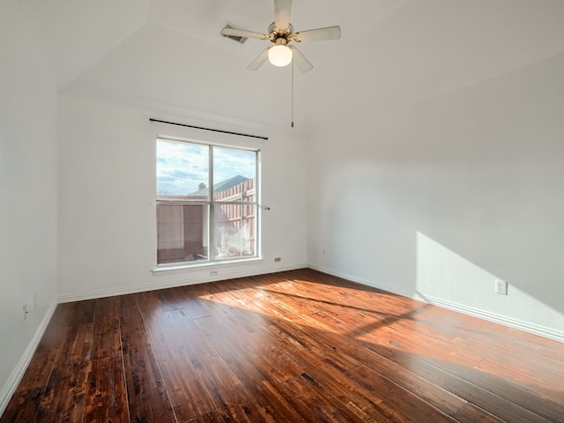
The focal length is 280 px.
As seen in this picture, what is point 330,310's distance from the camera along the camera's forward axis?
121 inches

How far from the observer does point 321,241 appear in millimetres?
4919

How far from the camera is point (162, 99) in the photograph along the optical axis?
357 centimetres

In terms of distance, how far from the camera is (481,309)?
291cm

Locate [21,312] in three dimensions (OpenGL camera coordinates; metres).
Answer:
(-1.83, -0.71, -1.90)

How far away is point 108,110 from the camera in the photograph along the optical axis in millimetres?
3424

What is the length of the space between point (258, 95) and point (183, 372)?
3.49 m

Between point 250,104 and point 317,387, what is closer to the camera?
point 317,387

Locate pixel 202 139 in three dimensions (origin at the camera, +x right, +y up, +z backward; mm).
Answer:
(-1191, 1085, -4105)

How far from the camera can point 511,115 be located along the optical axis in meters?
2.71

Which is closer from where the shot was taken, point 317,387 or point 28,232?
point 317,387

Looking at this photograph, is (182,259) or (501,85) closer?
(501,85)

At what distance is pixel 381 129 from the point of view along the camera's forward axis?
391cm

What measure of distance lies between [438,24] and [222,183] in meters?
3.32

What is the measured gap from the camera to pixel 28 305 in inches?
81.1

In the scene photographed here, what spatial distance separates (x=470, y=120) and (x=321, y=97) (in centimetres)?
197

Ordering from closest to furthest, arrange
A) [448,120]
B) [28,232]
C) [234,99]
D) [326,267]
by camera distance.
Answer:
[28,232], [448,120], [234,99], [326,267]

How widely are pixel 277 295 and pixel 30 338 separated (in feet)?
7.85

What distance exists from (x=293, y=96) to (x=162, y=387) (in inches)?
154

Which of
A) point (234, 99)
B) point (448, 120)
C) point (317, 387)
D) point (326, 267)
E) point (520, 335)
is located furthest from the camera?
point (326, 267)

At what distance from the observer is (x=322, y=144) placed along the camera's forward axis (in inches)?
193

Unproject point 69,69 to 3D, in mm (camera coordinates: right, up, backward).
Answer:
(-2150, 1436, -2752)

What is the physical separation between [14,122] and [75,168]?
1571 mm
